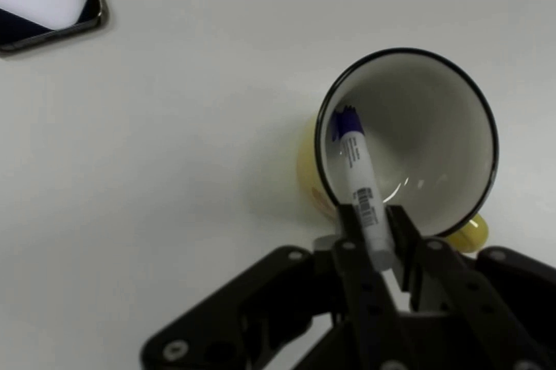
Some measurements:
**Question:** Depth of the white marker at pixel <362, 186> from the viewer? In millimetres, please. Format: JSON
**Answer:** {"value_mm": 170}

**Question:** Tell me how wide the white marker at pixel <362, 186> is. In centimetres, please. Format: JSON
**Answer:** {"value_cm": 1.2}

